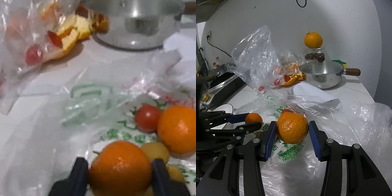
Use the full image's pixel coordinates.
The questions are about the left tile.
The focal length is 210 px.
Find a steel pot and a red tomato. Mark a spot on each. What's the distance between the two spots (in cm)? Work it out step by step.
Steel pot: pixel (137, 18), depth ≈ 27.4 cm
Red tomato: pixel (148, 116), depth ≈ 18.9 cm
Difference across the image ≈ 13.7 cm
Depth difference = 27.4 − 18.9 = 8.5 cm
Straight-line distance = √(difference across the image² + depth difference²) = √(13.7² + 8.5²) = 16.1 cm
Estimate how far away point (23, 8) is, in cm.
23.7
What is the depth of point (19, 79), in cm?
25.3
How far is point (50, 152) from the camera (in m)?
0.166
